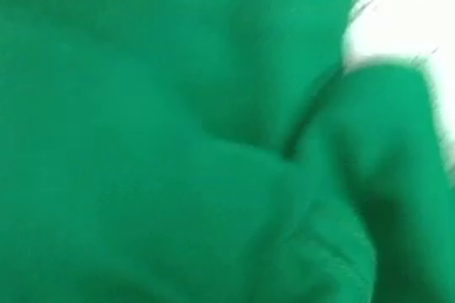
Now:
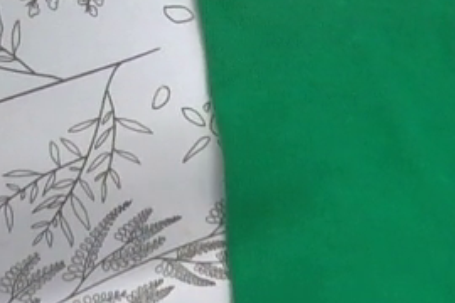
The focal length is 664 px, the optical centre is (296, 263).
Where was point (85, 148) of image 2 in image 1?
out of view
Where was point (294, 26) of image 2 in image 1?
out of view
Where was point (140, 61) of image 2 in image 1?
out of view
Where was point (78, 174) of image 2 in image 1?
out of view
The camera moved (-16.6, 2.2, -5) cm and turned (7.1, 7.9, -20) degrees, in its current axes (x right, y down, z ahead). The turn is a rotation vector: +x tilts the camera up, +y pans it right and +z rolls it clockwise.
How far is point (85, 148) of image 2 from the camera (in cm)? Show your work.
Same point in image 1: out of view, so can't triangulate
Estimated depth ≈ 16.6 cm
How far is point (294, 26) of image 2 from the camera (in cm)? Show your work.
Same point in image 1: out of view, so can't triangulate
Estimated depth ≈ 16.5 cm
